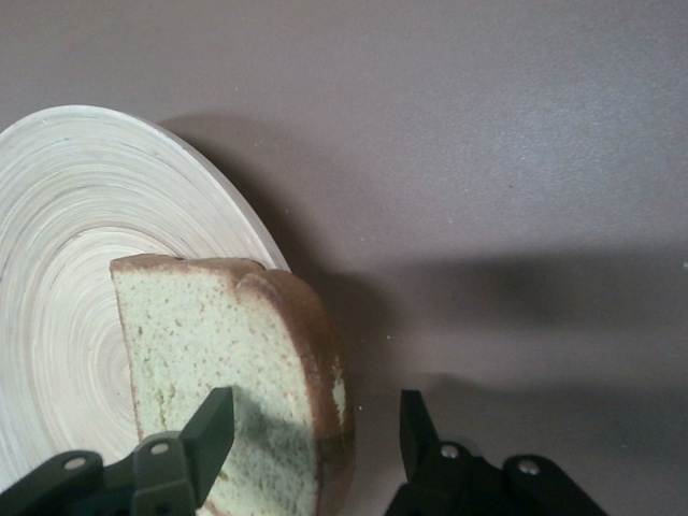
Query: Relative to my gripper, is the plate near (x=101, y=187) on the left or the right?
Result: Left, as far as I can tell.
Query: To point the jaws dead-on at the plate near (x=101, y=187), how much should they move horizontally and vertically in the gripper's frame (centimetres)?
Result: Move the gripper 12.1 centimetres left and 9.1 centimetres up.
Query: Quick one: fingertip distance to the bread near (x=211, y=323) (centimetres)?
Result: Roughly 5.5 centimetres.
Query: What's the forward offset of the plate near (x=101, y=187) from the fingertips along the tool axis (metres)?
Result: Around 0.071 metres to go.
